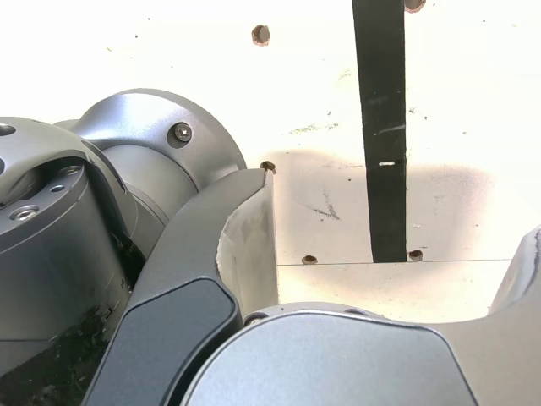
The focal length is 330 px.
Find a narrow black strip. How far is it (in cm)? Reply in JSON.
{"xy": [378, 19], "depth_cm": 13.8}
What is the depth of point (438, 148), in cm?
16.3
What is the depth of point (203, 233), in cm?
8.7
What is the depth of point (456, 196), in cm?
17.6
